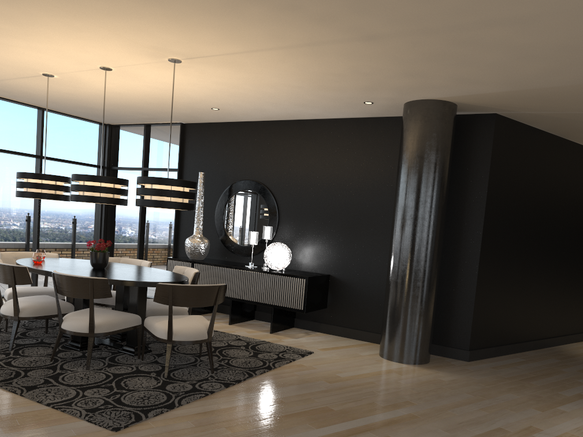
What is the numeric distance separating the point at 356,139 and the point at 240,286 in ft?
7.69

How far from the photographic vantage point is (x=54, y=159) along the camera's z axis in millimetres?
7697

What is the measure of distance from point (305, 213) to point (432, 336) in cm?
229

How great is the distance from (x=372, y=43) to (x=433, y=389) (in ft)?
9.64

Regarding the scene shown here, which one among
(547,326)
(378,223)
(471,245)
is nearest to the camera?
(471,245)

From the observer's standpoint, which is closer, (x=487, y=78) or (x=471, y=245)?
(x=487, y=78)

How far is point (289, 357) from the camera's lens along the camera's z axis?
5.07 meters

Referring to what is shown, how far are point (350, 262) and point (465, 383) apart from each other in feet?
7.02

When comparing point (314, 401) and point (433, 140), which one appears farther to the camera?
point (433, 140)

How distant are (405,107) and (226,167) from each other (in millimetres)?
2885

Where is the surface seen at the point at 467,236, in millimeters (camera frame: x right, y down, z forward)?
(1956, 198, 5690)

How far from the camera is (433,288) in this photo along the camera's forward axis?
5.33 meters

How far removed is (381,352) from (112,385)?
2889 mm

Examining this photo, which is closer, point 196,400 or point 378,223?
point 196,400

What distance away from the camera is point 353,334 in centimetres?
627

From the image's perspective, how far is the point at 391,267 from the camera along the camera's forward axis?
546 centimetres

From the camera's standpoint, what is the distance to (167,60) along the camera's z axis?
15.6 ft

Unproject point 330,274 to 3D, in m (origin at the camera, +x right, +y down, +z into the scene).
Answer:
(0.50, 0.72, 6.50)

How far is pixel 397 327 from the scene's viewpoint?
532 centimetres

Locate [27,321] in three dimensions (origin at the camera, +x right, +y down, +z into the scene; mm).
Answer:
(-3026, 1172, 5753)

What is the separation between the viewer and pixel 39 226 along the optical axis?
751cm

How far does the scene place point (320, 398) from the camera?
3971mm

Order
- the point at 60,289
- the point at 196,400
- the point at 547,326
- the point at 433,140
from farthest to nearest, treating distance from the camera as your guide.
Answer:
the point at 547,326, the point at 433,140, the point at 60,289, the point at 196,400
